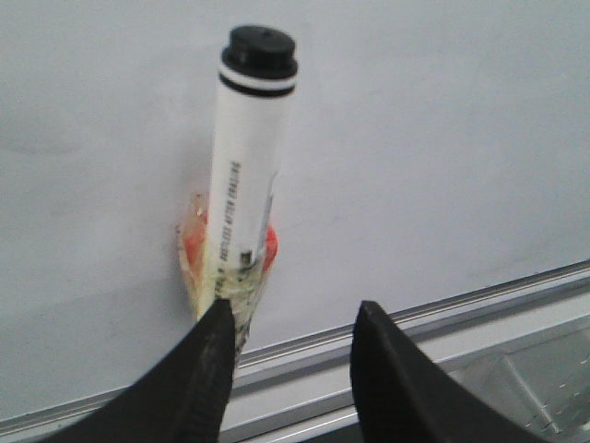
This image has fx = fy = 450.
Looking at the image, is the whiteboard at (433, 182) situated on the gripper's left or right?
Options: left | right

right

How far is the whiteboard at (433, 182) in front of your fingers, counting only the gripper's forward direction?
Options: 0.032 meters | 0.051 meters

0.051 meters

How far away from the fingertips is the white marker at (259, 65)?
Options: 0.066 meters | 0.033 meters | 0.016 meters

0.066 meters

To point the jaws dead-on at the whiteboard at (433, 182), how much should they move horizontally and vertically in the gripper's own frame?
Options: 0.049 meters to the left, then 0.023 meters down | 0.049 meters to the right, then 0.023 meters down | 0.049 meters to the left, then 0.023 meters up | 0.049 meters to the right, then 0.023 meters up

0.049 meters to the right, then 0.023 meters up

